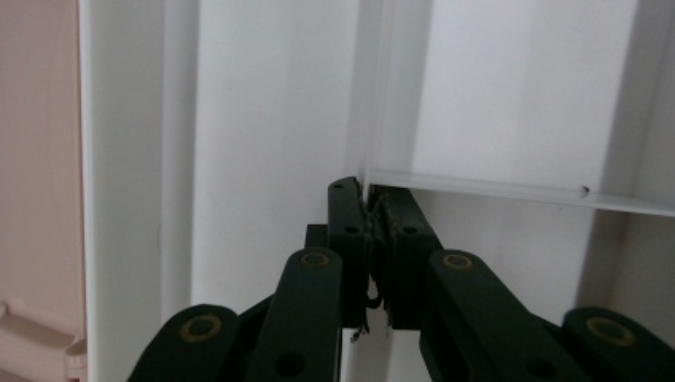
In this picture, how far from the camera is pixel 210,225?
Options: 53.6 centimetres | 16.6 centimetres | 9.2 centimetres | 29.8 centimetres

16.6 centimetres

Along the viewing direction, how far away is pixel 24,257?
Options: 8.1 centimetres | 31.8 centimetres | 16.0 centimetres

16.0 centimetres

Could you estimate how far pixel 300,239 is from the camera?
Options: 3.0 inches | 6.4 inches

6.4 inches

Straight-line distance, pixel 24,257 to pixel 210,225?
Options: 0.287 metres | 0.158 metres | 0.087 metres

0.087 metres

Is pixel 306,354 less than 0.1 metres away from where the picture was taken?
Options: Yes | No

Yes

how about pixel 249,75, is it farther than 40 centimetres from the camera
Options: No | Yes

No

